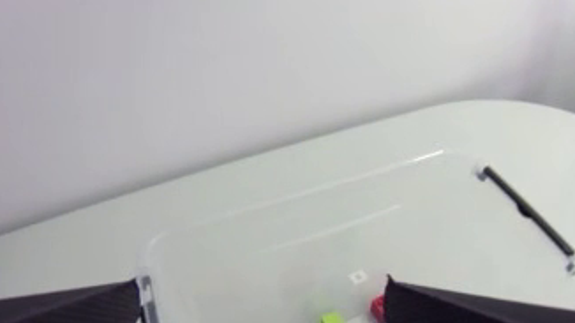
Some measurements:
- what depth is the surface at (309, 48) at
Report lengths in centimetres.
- 57.3 cm.
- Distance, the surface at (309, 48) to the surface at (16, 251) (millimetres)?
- 519 mm.
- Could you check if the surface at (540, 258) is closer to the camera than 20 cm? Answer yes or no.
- No.
